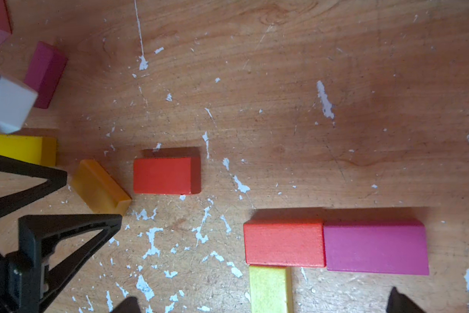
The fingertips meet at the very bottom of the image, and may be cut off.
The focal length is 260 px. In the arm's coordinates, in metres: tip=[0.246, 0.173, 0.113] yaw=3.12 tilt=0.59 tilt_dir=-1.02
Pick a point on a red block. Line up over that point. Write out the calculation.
Red block: pixel (278, 242)
Going straight down, the gripper lands at: (309, 246)
Gap right in the picture ≈ -0.022 m
Gap up in the picture ≈ 0.000 m
Picture right, in the arm's axes = (cos(yaw), sin(yaw)) = (cos(3.12), sin(3.12)) = (-1.000, 0.022)
Picture up, in the arm's axes = (-sin(yaw), cos(yaw)) = (-0.022, -1.000)
Move = gap right * picture right + gap up * picture up = -0.022 * (-1.000, 0.022) + 0.000 * (-0.022, -1.000) = (0.022, 0.000) m
Target = tip + move = (0.246, 0.173) + (0.022, 0.000) = (0.268, 0.173) m
Distance to move = sqrt(0.022^2 + 0.000^2) = 0.022 m
Lined up before moving (within 0.02 m)? 0.022 >= 0.02, so no
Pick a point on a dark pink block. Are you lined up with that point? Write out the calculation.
Dark pink block: pixel (378, 247)
Going straight down, the gripper lands at: (309, 246)
Gap right in the picture ≈ 0.044 m
Gap up in the picture ≈ 0.003 m
Picture right, in the arm's axes = (cos(yaw), sin(yaw)) = (cos(3.12), sin(3.12)) = (-1.000, 0.022)
Picture up, in the arm's axes = (-sin(yaw), cos(yaw)) = (-0.022, -1.000)
Move = gap right * picture right + gap up * picture up = 0.044 * (-1.000, 0.022) + 0.003 * (-0.022, -1.000) = (-0.044, -0.002) m
Target = tip + move = (0.246, 0.173) + (-0.044, -0.002) = (0.202, 0.171) m
Distance to move = sqrt((-0.044)^2 + (-0.002)^2) = 0.044 m
Lined up (within 0.02 m)? 0.044 >= 0.02, so no
